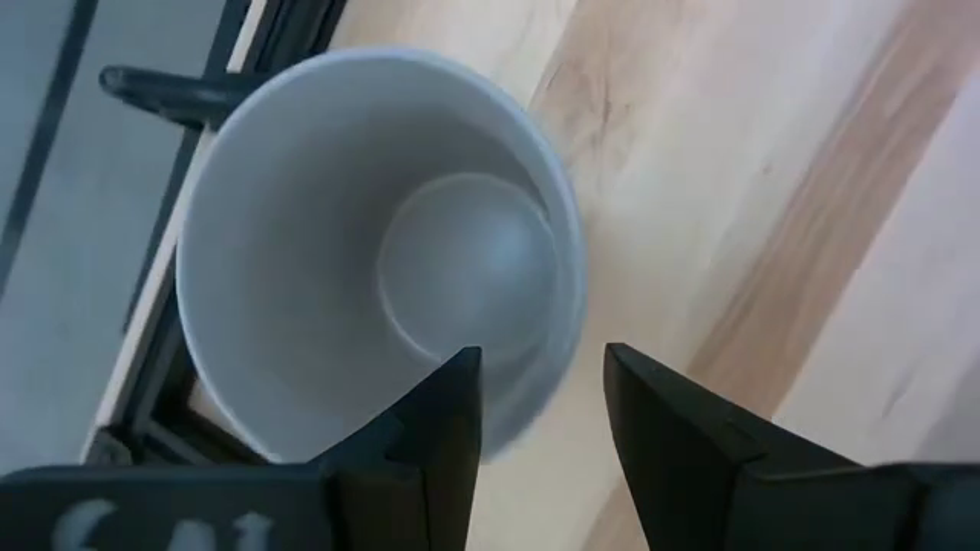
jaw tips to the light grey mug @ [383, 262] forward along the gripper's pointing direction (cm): 10.4
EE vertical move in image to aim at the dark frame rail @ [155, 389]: down
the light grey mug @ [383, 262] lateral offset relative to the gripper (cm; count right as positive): -5.8
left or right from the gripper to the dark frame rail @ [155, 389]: left
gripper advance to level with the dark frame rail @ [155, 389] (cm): 10.0
